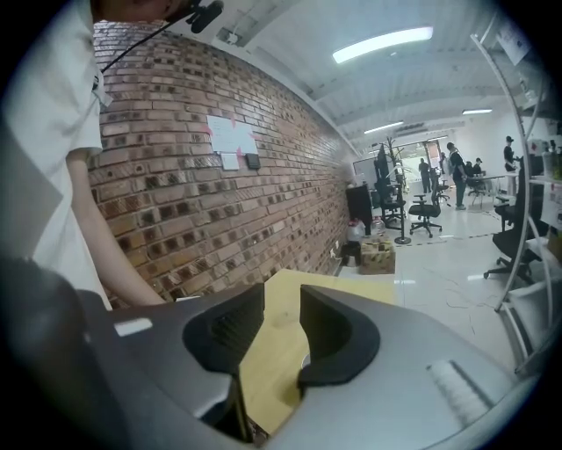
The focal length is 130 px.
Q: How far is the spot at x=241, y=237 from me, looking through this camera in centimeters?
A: 63 centimetres
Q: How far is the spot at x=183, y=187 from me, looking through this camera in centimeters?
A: 45 centimetres
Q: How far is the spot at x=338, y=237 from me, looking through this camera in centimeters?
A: 174 centimetres
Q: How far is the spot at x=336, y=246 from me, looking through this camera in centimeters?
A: 165 centimetres
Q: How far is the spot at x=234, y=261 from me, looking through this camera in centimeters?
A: 59 centimetres
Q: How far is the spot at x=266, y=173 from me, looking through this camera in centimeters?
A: 81 centimetres
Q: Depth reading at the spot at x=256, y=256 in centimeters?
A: 69 centimetres
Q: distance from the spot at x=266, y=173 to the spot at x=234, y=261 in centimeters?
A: 55 centimetres
